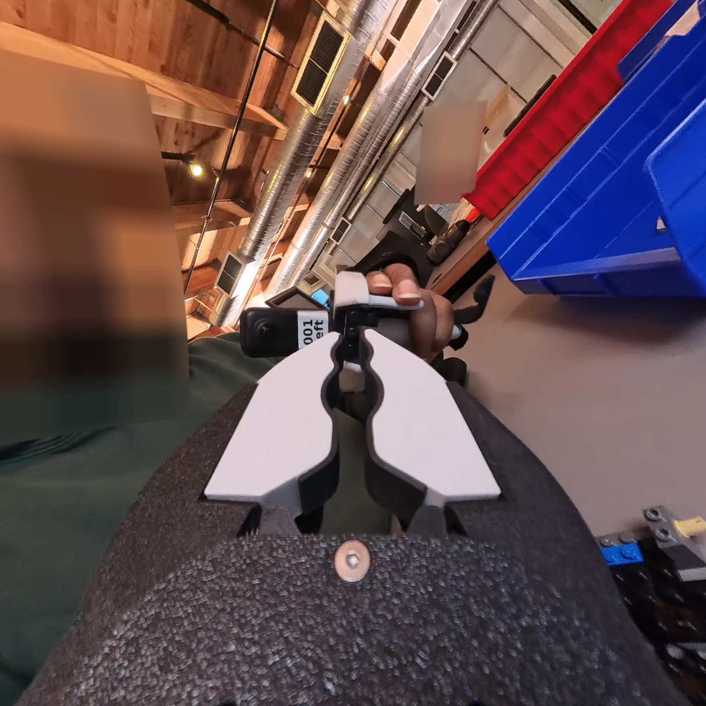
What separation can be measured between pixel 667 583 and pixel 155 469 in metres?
0.312

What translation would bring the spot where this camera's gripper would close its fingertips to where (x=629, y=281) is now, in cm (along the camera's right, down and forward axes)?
(17.5, -3.7, 4.3)

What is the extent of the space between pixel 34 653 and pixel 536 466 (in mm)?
280

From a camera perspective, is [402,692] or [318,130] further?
[318,130]

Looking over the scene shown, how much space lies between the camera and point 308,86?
9.840 feet

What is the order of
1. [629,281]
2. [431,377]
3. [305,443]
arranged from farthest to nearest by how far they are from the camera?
1. [629,281]
2. [431,377]
3. [305,443]

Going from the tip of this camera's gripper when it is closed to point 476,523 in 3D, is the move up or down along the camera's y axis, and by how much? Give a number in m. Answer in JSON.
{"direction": "down", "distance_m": 0.042}

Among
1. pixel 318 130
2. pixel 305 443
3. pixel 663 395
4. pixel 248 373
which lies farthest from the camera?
pixel 318 130

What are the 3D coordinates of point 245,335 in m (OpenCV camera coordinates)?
(-0.094, -0.015, 0.257)

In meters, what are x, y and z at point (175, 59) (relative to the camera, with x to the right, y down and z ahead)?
(-1.495, -2.477, 2.495)

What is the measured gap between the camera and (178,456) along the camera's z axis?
7.1 centimetres

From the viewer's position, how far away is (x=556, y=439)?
200mm

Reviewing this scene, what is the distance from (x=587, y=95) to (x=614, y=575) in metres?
0.791

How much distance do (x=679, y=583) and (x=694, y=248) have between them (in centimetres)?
14.6

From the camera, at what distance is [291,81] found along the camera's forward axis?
12.009ft

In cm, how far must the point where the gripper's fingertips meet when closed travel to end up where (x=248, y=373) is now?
26.7

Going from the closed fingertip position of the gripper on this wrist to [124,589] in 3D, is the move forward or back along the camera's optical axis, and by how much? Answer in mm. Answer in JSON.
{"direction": "back", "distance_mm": 95}

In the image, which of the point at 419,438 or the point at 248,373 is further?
the point at 248,373

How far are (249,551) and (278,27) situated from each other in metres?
4.583

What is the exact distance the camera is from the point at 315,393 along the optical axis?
91 mm

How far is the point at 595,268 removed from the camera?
206 mm

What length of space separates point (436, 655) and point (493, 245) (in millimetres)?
369

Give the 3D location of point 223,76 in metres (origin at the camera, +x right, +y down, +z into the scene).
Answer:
(-1.287, -2.745, 2.942)

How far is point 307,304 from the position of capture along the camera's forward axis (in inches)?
36.94

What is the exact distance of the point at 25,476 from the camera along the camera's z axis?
0.705 ft

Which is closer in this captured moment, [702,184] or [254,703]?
[254,703]

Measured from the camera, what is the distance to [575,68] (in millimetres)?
542
